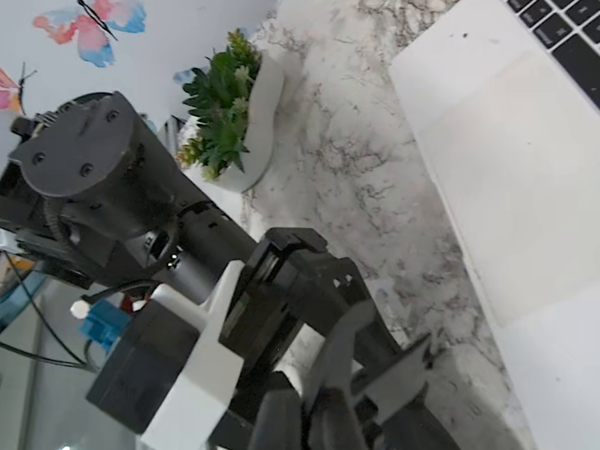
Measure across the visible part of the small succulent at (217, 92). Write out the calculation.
Actual size ≈ 13.4 cm
Edge pixels: (205, 174), (225, 48)
Apparent size = √((225 − 205)² + (174 − 48)²) = 128 px
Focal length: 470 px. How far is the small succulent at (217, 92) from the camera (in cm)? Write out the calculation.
Depth = focal length × actual size ÷ apparent size = 470 × 13.4 ÷ 128 = 49.2 cm
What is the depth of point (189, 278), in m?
0.247
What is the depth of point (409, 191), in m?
0.314
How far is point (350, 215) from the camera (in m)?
0.346
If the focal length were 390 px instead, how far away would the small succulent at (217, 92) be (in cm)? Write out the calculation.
Depth = focal length × actual size ÷ apparent size = 390 × 13.4 ÷ 128 = 40.8 cm
